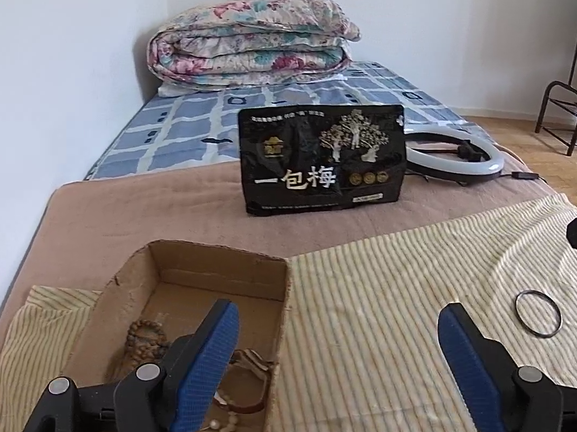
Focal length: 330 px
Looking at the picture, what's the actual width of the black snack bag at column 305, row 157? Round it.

6 in.

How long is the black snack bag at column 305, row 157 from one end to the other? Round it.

9 in.

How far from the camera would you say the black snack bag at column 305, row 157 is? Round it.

18 in.

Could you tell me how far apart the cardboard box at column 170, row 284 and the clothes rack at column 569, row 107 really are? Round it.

86 in.

